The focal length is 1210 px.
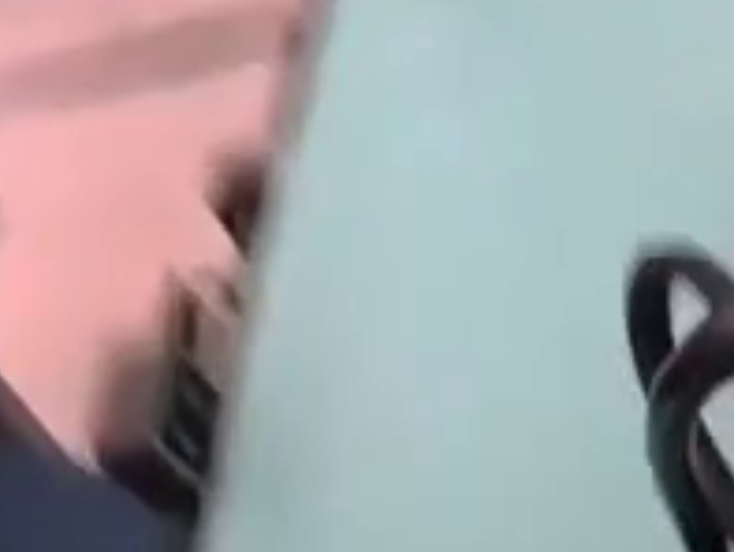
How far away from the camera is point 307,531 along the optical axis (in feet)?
1.374

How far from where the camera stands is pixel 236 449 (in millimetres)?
458

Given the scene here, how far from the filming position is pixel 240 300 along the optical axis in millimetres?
509

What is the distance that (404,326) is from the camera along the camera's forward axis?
18.27 inches

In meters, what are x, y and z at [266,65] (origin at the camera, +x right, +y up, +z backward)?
(-0.052, 0.110, -0.669)

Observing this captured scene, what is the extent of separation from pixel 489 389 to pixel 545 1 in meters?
0.211

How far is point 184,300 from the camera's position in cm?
49.2

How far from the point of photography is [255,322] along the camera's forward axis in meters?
0.498

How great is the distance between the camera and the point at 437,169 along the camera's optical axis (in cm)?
51.3

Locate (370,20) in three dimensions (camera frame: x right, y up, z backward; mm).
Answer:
(4, 121, -600)

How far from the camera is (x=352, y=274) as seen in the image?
1.621 ft

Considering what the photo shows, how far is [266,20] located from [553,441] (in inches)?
15.02

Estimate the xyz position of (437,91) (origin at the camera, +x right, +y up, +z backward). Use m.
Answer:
(0.033, 0.081, -0.547)

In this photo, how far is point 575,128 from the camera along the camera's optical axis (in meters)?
0.496
